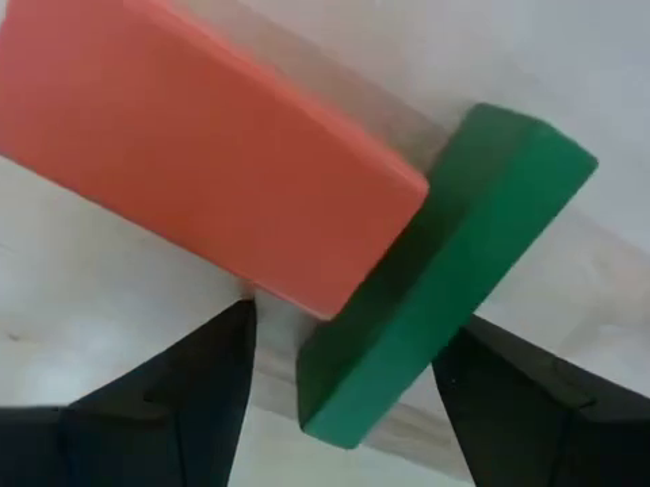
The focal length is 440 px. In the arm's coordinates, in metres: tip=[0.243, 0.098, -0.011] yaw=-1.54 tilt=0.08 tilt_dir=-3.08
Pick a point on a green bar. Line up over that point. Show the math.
Green bar: pixel (446, 276)
Going straight down, the gripper lands at: (345, 322)
Error right in the image ≈ 0.015 m
Error up in the image ≈ 0.025 m
Image right, in the arm's axes = (cos(yaw), sin(yaw)) = (cos(-1.54), sin(-1.54)) = (0.031, -1.000)
Image up, in the arm's axes = (-sin(yaw), cos(yaw)) = (1.000, 0.031)
Move = error right × image right + error up × image up = 0.015 × (0.031, -1.000) + 0.025 × (1.000, 0.031) = (0.025, -0.014) m
Goal = tip + move = (0.243, 0.098) + (0.025, -0.014) = (0.268, 0.084) m
Distance to move = √(0.025² + (-0.014)²) = 0.029 m
Lined up before the move (within 0.02 m)? 0.029 ≥ 0.02, so no
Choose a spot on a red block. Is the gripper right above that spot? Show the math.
Red block: pixel (190, 177)
Going straight down, the gripper lands at: (345, 322)
Error right in the image ≈ -0.027 m
Error up in the image ≈ 0.045 m
Image right, in the arm's axes = (cos(yaw), sin(yaw)) = (cos(-1.54), sin(-1.54)) = (0.031, -1.000)
Image up, in the arm's axes = (-sin(yaw), cos(yaw)) = (1.000, 0.031)
Move = error right × image right + error up × image up = -0.027 × (0.031, -1.000) + 0.045 × (1.000, 0.031) = (0.044, 0.028) m
Goal = tip + move = (0.243, 0.098) + (0.044, 0.028) = (0.287, 0.126) m
Distance to move = √(0.044² + 0.028²) = 0.052 m
Lined up (within 0.02 m)? 0.052 ≥ 0.02, so no
